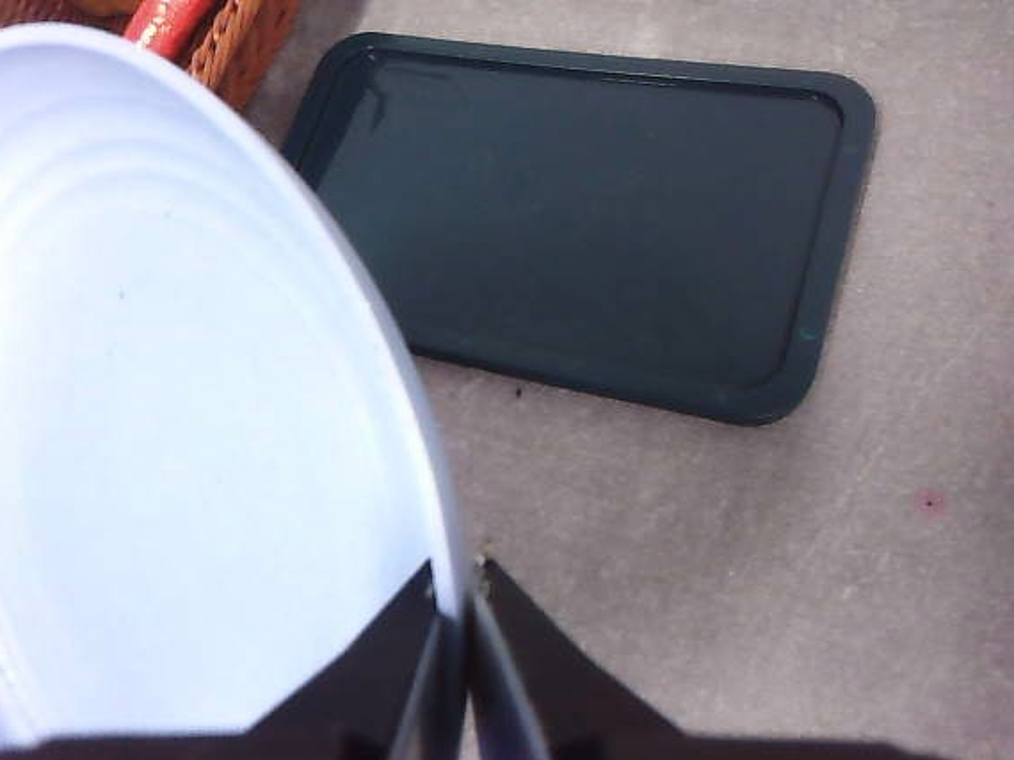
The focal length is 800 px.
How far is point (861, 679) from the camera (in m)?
0.281
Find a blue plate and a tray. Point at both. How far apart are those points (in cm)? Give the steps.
Blue plate: at (144, 410), depth ≈ 17.5 cm
Tray: at (623, 214), depth ≈ 35.9 cm
Gap in the image plane ≈ 16.9 cm
Depth gap = 35.9 - 17.5 = 18.4 cm
Straight-line distance = √(gap in the image plane² + depth gap²) = √(16.9² + 18.4²) = 25.0 cm
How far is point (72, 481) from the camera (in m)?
0.191
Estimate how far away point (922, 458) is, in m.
0.300
